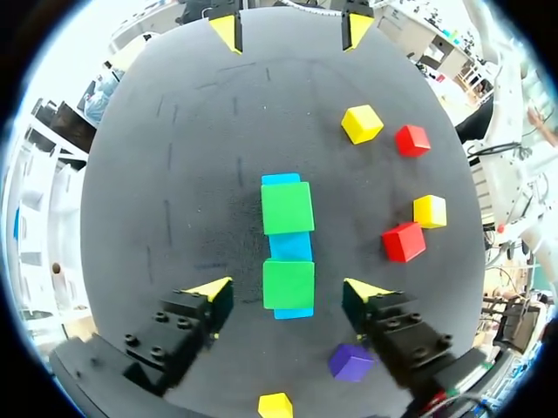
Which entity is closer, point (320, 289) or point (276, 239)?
point (276, 239)

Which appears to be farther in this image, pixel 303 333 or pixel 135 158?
pixel 135 158

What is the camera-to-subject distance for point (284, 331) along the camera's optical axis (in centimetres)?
15.0

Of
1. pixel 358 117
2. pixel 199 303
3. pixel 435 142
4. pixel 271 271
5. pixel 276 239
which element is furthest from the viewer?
pixel 435 142

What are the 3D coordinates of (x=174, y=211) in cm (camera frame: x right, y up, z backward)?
(-11.6, 0.2, -16.4)

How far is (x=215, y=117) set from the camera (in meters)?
0.184

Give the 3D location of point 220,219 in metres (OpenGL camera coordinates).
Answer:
(-0.063, -0.007, -0.165)

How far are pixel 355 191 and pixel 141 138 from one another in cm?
27.9

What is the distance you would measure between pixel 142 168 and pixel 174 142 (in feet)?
0.177

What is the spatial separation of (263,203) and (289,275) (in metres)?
0.046

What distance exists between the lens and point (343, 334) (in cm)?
15.1

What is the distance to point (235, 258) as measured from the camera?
16.0 cm

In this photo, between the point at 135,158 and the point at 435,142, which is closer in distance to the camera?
the point at 135,158

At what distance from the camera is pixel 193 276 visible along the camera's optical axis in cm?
15.4

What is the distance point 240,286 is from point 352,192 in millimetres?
143

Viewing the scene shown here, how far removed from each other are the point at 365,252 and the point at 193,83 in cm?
31.8

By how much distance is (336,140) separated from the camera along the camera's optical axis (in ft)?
0.607

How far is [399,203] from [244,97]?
22.2 cm

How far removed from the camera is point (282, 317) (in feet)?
0.410

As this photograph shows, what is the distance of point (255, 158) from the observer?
0.177 meters

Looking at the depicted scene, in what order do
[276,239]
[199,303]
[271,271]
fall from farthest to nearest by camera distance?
1. [276,239]
2. [271,271]
3. [199,303]

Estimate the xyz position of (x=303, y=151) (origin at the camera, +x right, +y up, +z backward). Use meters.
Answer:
(0.017, 0.062, -0.180)

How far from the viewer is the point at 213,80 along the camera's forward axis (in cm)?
19.5
